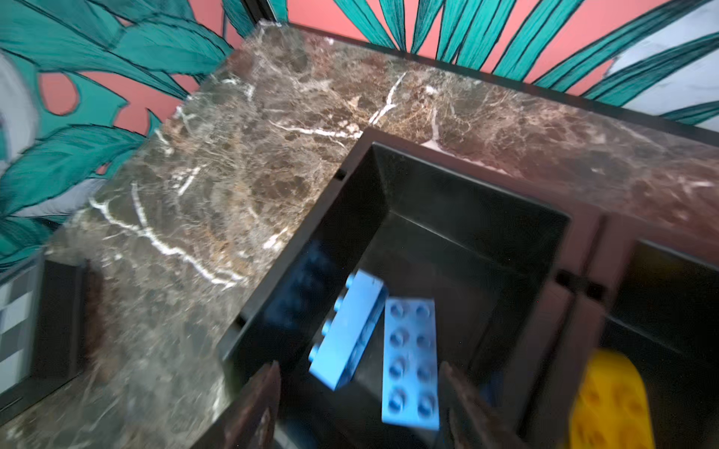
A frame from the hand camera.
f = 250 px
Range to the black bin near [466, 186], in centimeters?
12.9 centimeters

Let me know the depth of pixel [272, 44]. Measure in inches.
14.3 inches

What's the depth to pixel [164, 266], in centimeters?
25.8 centimeters

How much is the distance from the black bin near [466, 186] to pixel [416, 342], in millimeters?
89 millimeters

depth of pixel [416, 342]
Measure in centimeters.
15.1 centimeters

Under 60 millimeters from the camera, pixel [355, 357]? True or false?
false

